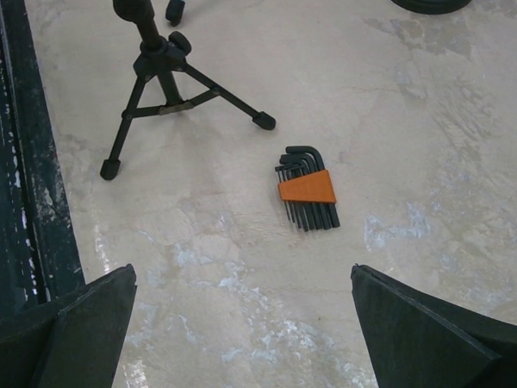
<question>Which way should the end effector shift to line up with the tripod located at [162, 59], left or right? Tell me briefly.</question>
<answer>left</answer>
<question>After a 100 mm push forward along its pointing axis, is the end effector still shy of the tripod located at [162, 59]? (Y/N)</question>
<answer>Y</answer>
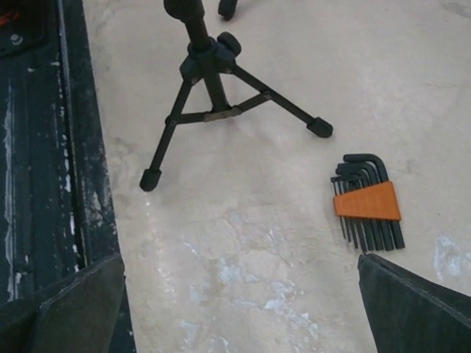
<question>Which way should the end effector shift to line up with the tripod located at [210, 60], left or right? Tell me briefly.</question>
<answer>left</answer>
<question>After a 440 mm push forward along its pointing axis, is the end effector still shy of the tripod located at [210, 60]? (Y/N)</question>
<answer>N</answer>
